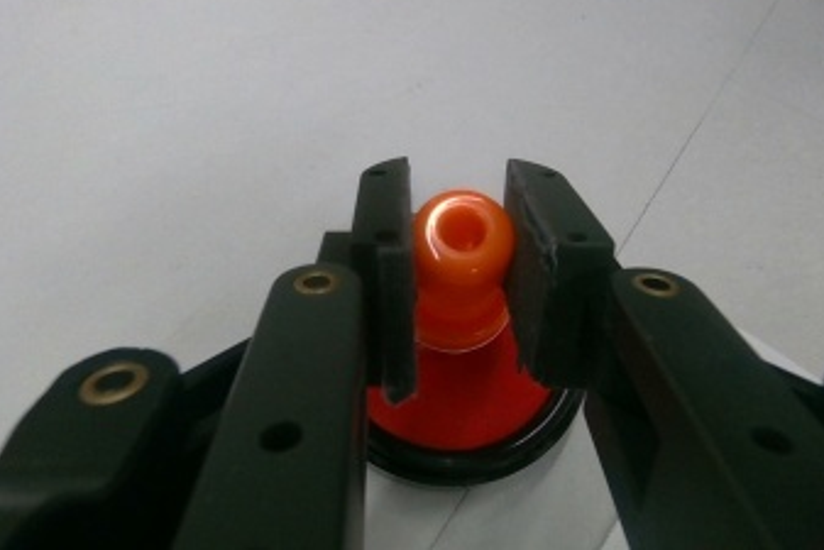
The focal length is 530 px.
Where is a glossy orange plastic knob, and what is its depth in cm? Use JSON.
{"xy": [460, 223], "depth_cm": 10.0}
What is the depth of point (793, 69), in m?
0.204
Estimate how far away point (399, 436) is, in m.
0.112
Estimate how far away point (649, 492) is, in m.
0.062
